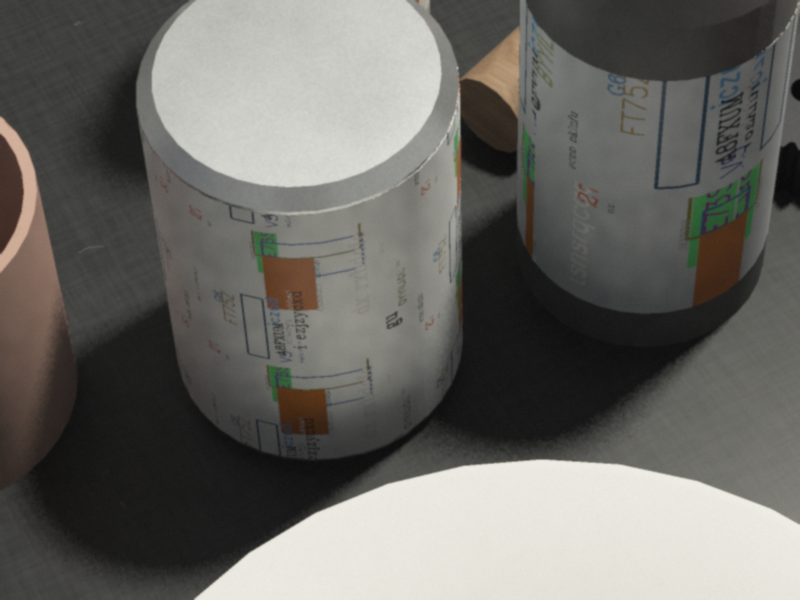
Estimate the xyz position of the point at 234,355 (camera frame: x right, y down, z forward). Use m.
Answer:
(-0.040, 0.013, 0.647)

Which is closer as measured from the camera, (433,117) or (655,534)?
(433,117)

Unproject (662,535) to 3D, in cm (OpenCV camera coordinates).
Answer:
(6.3, 5.7, 64.7)

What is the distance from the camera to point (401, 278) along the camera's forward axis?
62.7cm

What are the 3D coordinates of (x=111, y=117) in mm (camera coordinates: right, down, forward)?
(-80, -51, 749)

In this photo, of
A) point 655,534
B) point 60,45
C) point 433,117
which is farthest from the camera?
point 60,45

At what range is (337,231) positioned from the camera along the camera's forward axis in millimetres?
602

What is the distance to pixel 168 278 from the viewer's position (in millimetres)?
652

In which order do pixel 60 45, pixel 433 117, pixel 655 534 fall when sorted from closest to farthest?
pixel 433 117
pixel 655 534
pixel 60 45

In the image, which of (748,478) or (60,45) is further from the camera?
(60,45)

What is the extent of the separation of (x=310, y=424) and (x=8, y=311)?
8.1 cm

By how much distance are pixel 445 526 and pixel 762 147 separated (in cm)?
12.0

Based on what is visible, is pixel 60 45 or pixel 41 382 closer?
pixel 41 382

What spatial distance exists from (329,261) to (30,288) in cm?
7.8

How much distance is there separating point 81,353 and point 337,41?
0.432 feet

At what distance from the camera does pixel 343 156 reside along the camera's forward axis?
1.961 ft

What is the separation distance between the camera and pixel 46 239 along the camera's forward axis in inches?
25.53

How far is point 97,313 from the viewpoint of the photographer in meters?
0.710

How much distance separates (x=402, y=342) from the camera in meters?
0.648

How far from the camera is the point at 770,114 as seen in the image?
644 millimetres

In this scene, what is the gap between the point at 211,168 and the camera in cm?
59.7

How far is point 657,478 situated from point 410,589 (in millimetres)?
66

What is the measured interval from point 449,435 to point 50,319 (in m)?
0.106
